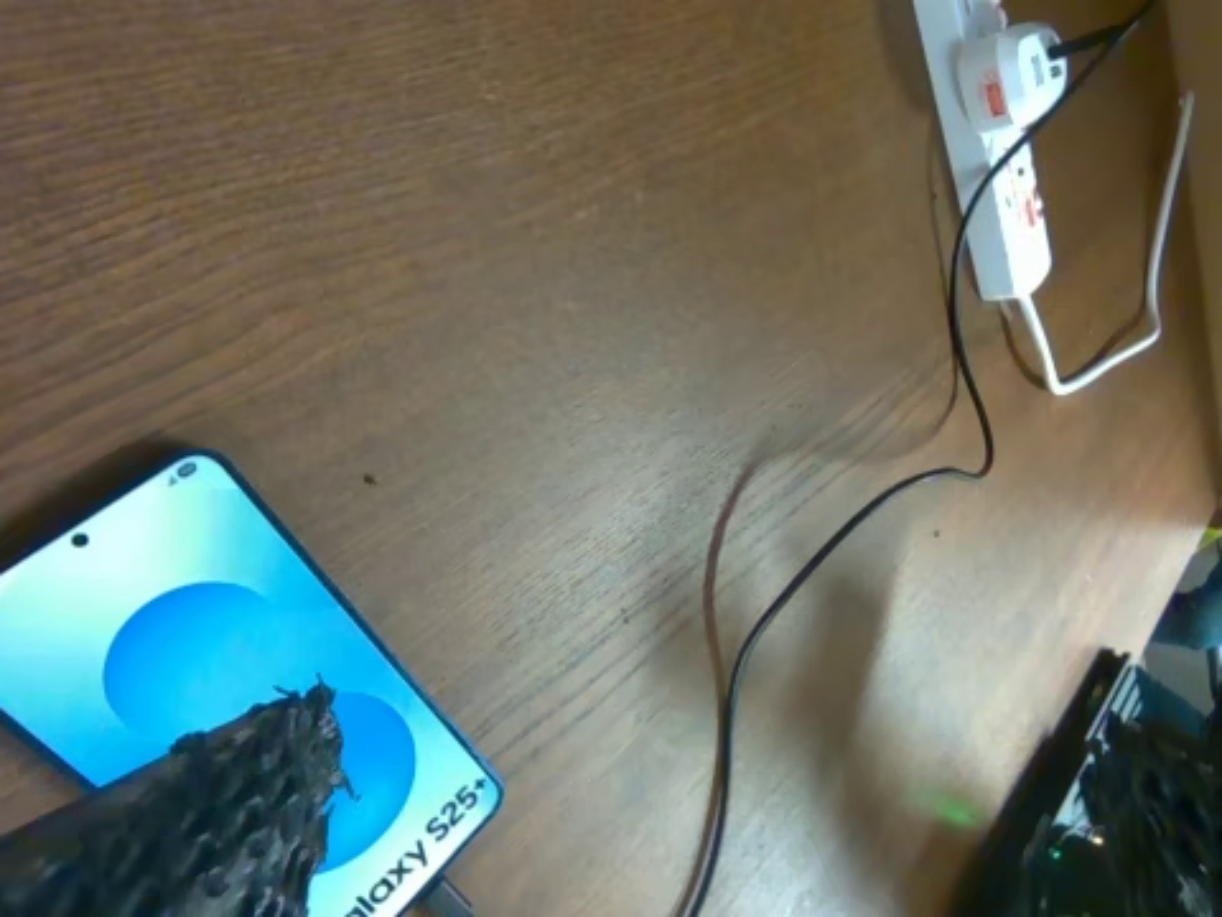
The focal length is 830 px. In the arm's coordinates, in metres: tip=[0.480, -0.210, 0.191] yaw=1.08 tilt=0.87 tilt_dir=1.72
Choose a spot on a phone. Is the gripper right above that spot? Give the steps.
Phone: at (166, 615)
Spot straight below the gripper: (267, 580)
Error right in the image: about -0.024 m
Error up in the image: about -0.007 m
Image right, in the arm's axes = (cos(yaw), sin(yaw)) = (cos(1.08), sin(1.08)) = (0.471, 0.882)
Image up, in the arm's axes = (-sin(yaw), cos(yaw)) = (-0.882, 0.471)
Move = error right * image right + error up * image up = -0.024 * (0.471, 0.882) + (-0.007) * (-0.882, 0.471) = (-0.005, -0.024) m
New position = tip + move = (0.480, -0.210) + (-0.005, -0.024) = (0.475, -0.234) m
Length of the move = sqrt((-0.005)^2 + (-0.024)^2) = 0.025 m
Lined up (within 0.02 m)? 0.025 >= 0.02, so no
